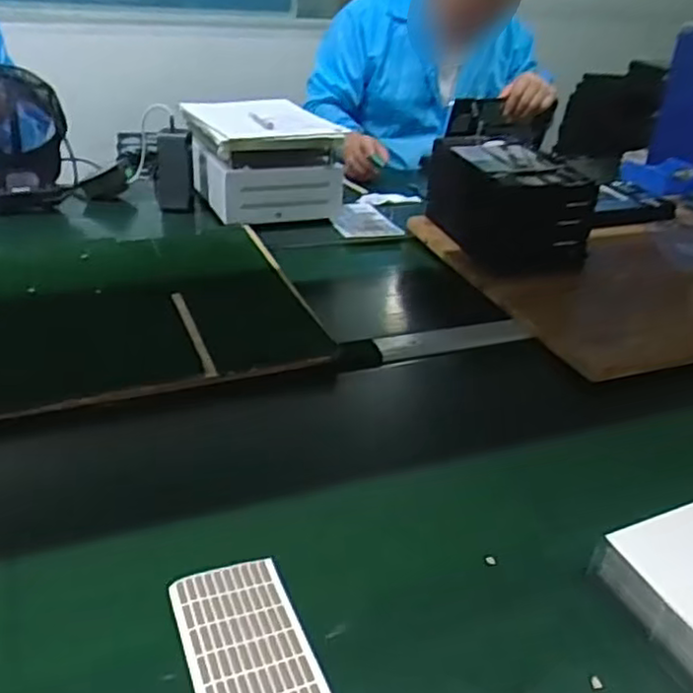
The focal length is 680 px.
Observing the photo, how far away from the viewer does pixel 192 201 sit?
118.3 centimetres

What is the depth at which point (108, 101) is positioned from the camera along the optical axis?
210.5 centimetres

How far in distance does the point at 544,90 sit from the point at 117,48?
129.7cm

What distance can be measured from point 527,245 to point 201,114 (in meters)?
0.597

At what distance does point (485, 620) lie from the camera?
49.5 cm

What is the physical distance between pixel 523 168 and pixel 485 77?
66.7cm

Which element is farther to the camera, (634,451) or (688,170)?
(688,170)

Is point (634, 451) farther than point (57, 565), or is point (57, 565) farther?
point (634, 451)

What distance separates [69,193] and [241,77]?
106.5 centimetres

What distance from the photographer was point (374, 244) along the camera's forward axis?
3.593 ft

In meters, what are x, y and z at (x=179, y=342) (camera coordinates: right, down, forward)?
(-0.187, -0.004, 0.766)

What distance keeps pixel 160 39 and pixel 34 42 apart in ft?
1.187

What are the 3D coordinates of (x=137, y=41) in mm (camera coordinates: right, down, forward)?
(-617, -900, 2012)

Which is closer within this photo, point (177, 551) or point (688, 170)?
point (177, 551)

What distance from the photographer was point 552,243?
1000mm

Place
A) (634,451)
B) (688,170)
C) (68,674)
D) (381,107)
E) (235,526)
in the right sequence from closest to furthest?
(68,674) → (235,526) → (634,451) → (688,170) → (381,107)

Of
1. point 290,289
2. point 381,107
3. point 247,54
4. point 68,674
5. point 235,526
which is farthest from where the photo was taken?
point 247,54

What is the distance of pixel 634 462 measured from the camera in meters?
0.708

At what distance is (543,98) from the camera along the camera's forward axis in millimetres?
1416

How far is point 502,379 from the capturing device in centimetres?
89.9

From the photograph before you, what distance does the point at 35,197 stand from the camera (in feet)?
3.590

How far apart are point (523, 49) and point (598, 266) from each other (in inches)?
24.01

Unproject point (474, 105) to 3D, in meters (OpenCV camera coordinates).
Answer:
(0.262, -0.492, 1.395)
